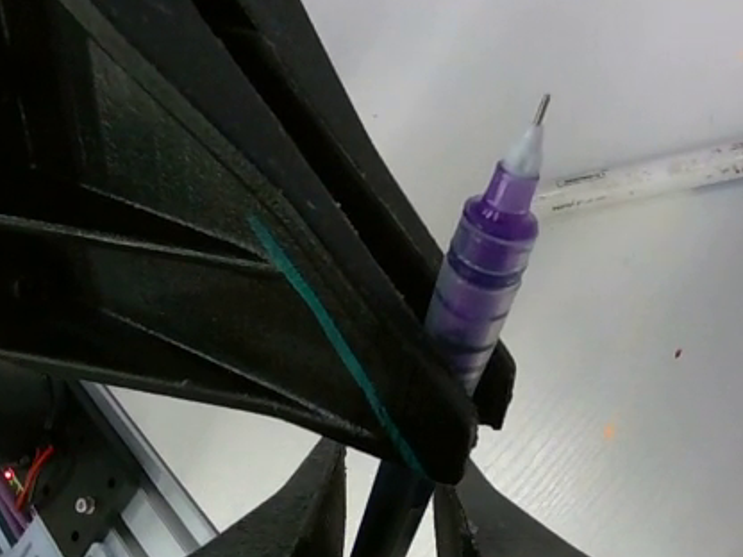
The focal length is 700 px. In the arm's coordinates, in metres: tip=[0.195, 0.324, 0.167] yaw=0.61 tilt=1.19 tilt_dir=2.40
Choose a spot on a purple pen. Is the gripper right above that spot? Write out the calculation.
Purple pen: at (484, 263)
Where the gripper would land: (387, 450)
Gap right in the picture ~ 0.044 m
Gap up in the picture ~ 0.013 m
Picture right, in the arm's axes = (cos(yaw), sin(yaw)) = (cos(0.61), sin(0.61)) = (0.820, 0.573)
Picture up, in the arm's axes = (-sin(yaw), cos(yaw)) = (-0.573, 0.820)
Move = gap right * picture right + gap up * picture up = 0.044 * (0.820, 0.573) + 0.013 * (-0.573, 0.820) = (0.029, 0.036) m
New position = tip + move = (0.195, 0.324) + (0.029, 0.036) = (0.224, 0.360) m
Distance to move = sqrt(0.029**2 + 0.036**2) = 0.046 m
Lined up (within 0.02 m)? 0.046 >= 0.02, so no
